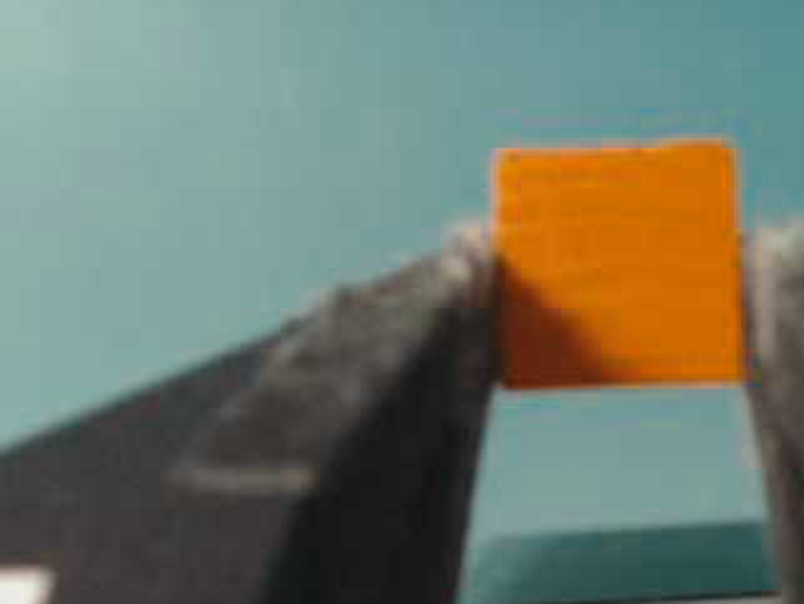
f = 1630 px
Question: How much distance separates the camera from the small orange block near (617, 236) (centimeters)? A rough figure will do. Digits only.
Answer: 16

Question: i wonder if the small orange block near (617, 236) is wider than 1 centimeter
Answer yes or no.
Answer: yes

